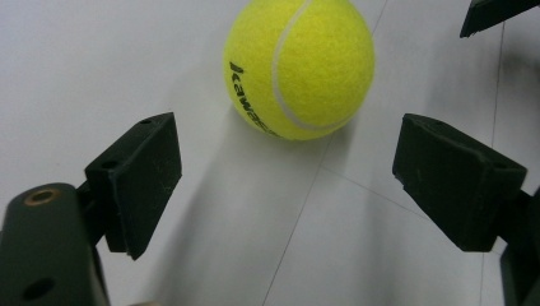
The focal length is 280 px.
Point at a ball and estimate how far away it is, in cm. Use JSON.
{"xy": [298, 54], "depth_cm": 9.6}
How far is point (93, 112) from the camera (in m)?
0.14
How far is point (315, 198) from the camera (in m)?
0.14
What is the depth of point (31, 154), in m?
0.12
